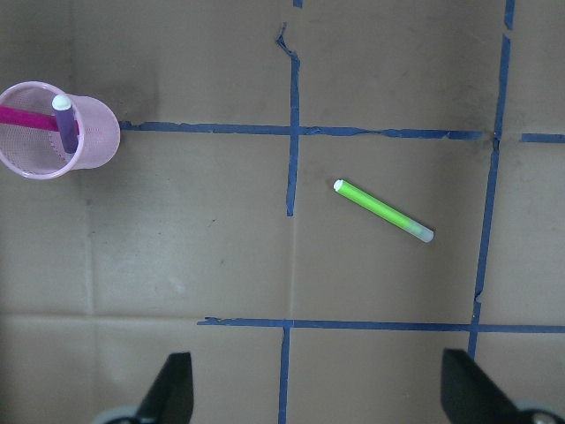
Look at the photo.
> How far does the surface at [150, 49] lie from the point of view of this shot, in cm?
46.0 cm.
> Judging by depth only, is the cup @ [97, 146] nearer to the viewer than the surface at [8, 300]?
Yep.
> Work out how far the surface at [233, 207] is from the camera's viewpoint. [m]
0.490 m.
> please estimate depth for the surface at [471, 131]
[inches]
18.8 in.
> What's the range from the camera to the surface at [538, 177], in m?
0.487 m.
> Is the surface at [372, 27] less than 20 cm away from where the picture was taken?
Nope.
